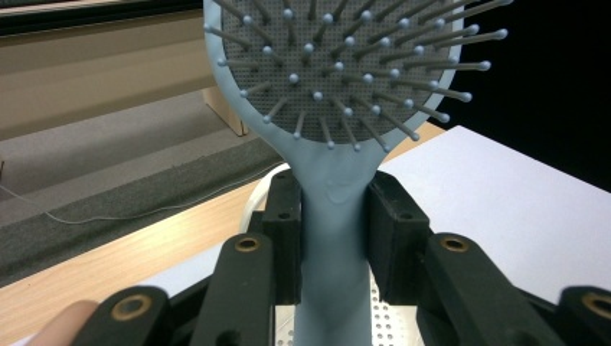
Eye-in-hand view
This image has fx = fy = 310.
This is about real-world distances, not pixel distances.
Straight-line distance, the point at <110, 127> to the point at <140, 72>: 0.77 m.
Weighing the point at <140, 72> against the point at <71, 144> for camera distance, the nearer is the point at <140, 72>.
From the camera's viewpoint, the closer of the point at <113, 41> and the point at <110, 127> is the point at <113, 41>.
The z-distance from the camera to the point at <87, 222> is 1.33 m.
